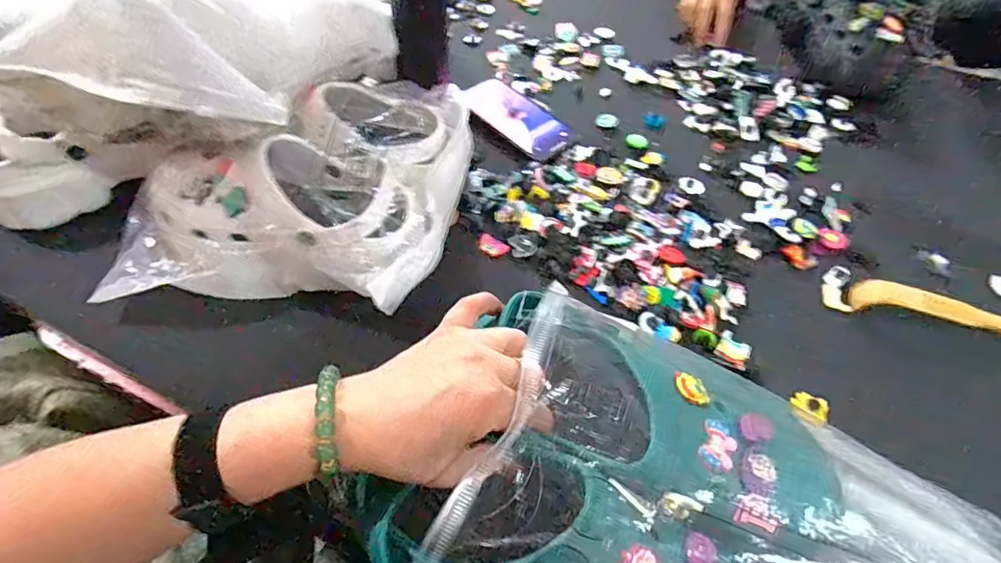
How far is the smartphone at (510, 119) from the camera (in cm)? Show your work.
Edge pixels: (474, 85), (561, 150)
Actual size across the line of sight ≈ 13.5 cm
Size in pixels = √((561 - 474)² + (150 - 85)²) = 109 px
Focal length ≈ 510 px
Depth = focal length · actual size / size in pixels = 510 · 13.5 / 109 = 63.2 cm
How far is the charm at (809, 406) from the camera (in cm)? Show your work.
Edge pixels: (789, 400), (829, 415)
Actual size across the line of sight ≈ 3.7 cm
Size in pixels = √((829 - 789)² + (415 - 400)²) = 43 px
Depth = focal length · actual size / size in pixels = 510 · 3.7 / 43 = 43.9 cm
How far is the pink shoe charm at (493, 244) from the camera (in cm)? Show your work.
Edge pixels: (478, 239), (506, 254)
Actual size across the line of sight ≈ 3.4 cm
Size in pixels = √((506 - 478)² + (254 - 239)²) = 32 px
Depth = focal length · actual size / size in pixels = 510 · 3.4 / 32 = 54.2 cm
